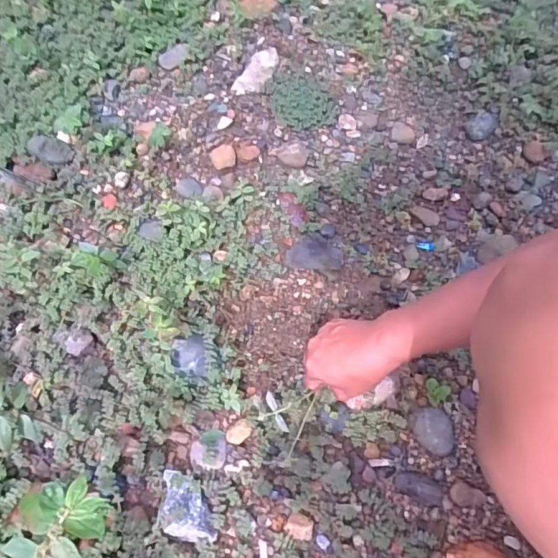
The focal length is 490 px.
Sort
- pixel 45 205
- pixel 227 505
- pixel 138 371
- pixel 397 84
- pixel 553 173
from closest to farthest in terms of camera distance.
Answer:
1. pixel 227 505
2. pixel 138 371
3. pixel 45 205
4. pixel 553 173
5. pixel 397 84

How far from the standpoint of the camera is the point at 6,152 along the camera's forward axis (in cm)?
75.2

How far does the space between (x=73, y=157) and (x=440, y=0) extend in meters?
0.82

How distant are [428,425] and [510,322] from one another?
38.3cm

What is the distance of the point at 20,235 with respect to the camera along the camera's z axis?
674 millimetres

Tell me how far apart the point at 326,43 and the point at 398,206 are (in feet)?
1.35

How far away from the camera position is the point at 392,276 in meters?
0.66

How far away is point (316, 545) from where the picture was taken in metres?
0.49

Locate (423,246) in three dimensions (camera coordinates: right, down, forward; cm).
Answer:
(20.5, -4.6, 69.2)

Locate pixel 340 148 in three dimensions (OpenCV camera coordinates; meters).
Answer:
(0.098, -0.209, 0.785)

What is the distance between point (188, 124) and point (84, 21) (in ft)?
1.15

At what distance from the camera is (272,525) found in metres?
0.49

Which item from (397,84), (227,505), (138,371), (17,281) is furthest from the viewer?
(397,84)

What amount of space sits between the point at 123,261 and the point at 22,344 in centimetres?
15.6

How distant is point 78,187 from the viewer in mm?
732

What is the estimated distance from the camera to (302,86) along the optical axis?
2.676 feet

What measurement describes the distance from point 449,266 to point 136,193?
0.46 metres

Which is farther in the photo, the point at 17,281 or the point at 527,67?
the point at 527,67

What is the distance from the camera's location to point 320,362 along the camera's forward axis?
1.622ft

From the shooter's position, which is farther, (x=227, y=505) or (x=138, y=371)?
(x=138, y=371)

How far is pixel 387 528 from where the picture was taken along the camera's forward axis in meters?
0.50

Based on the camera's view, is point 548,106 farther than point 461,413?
Yes

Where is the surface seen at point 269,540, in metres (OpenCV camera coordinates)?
(-0.009, 0.260, 0.485)
